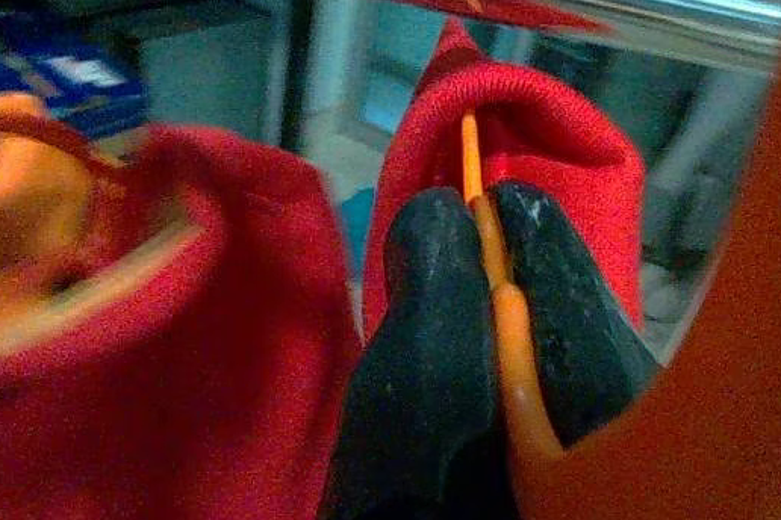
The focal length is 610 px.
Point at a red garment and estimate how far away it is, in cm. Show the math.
Location: (545, 136)
Edge pixels: (380, 178), (642, 180)
Apparent size = sqrt((642 - 380)^2 + (180 - 178)^2) = 262 px
Real size ≈ 5.2 cm
Distance from the camera = focal length * real size / apparent size = 610 * 5.2 / 262 = 12.1 cm
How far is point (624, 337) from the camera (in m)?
0.060
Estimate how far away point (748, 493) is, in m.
0.050
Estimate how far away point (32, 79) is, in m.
0.854
